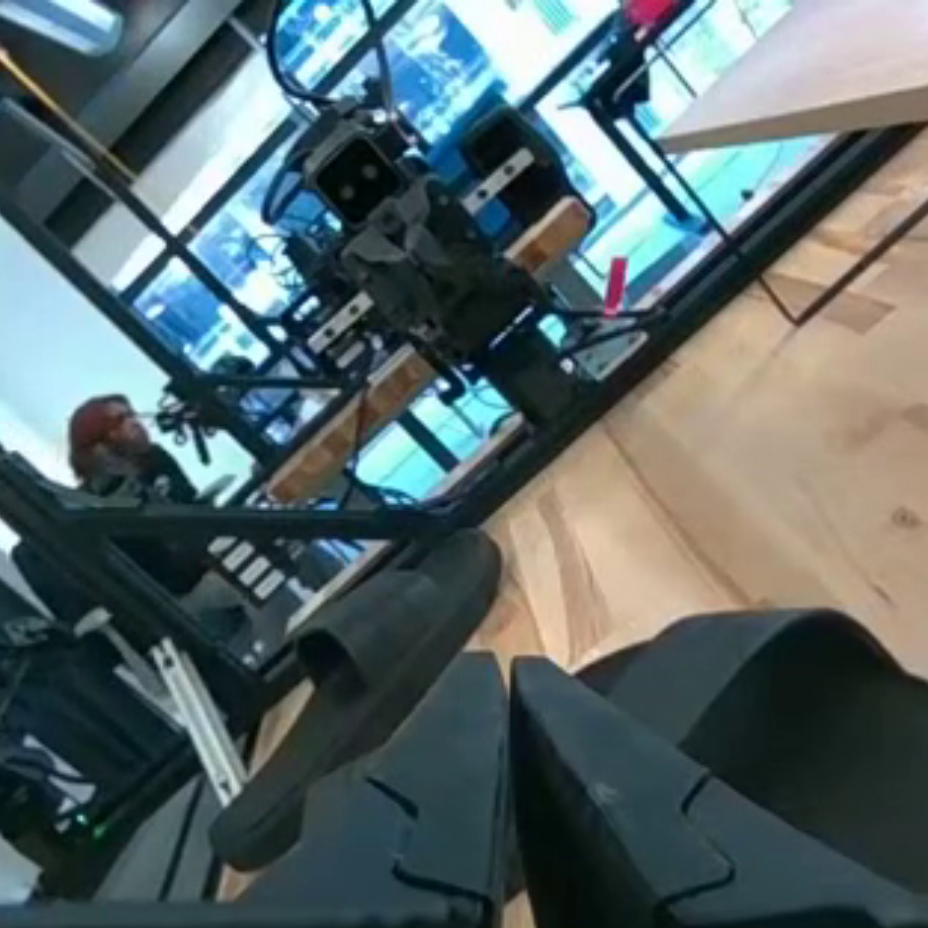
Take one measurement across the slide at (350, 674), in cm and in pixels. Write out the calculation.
Actual span ≈ 26.3 cm
Endpoints: (211, 829), (481, 530)
Span in pixels = √((481 - 211)² + (829 - 530)²) = 403 px
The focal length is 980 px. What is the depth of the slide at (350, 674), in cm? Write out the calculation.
Depth = focal length × actual span / span in pixels = 980 × 26.3 / 403 = 64.0 cm
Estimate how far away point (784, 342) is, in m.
0.599
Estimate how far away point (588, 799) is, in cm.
7.6
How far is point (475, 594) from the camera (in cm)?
63.0
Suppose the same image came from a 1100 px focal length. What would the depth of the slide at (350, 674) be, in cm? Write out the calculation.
Depth = focal length × actual span / span in pixels = 1100 × 26.3 / 403 = 71.8 cm
